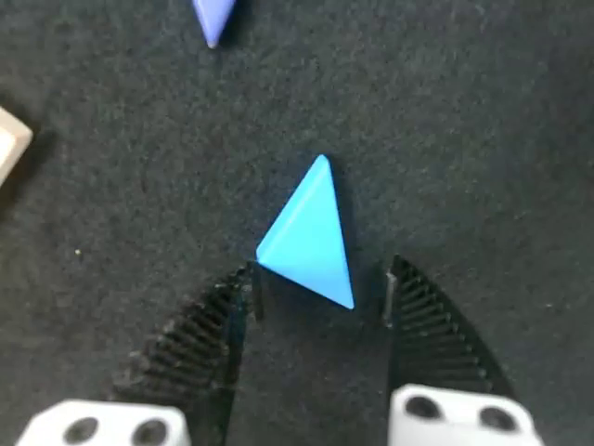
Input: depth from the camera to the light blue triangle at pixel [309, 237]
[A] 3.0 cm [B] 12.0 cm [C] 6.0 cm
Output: [B] 12.0 cm
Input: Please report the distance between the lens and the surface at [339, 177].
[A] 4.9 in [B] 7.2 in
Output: [A] 4.9 in
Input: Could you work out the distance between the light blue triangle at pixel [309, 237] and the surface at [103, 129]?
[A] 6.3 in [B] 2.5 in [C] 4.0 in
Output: [B] 2.5 in
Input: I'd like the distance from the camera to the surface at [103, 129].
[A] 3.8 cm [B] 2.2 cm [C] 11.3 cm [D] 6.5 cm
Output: [C] 11.3 cm
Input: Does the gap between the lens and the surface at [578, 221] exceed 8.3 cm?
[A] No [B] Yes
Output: [B] Yes
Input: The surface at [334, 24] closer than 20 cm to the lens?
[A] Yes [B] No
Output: [A] Yes
